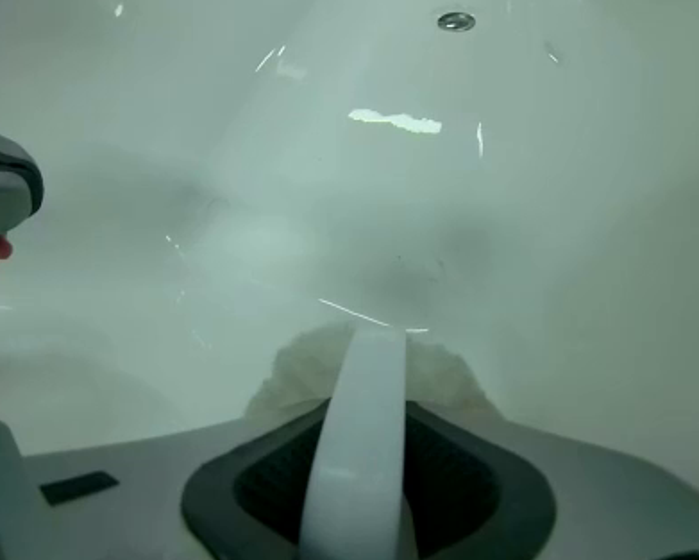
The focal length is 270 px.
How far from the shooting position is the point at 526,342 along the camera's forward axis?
0.23 m

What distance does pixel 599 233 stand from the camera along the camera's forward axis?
219mm

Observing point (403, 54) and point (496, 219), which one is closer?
point (496, 219)

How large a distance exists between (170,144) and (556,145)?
0.56 meters

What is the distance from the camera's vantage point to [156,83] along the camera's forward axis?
12.97 inches

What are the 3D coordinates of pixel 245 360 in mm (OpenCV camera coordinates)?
(-126, 97, 315)

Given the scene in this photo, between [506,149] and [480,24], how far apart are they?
0.912 ft

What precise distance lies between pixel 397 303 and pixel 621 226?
0.27m

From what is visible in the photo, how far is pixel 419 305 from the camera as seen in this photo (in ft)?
0.91

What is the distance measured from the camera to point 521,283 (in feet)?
0.79

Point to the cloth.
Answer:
(283, 376)

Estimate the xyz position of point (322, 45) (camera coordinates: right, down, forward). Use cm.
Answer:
(-6.0, -43.5, 40.8)

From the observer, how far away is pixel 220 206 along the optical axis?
1.295 ft

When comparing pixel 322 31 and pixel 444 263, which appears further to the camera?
pixel 322 31

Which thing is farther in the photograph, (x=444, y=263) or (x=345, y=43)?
(x=345, y=43)

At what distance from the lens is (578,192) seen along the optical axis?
23.3 cm

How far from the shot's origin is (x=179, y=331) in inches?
13.84

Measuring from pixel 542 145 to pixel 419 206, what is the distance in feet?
0.57
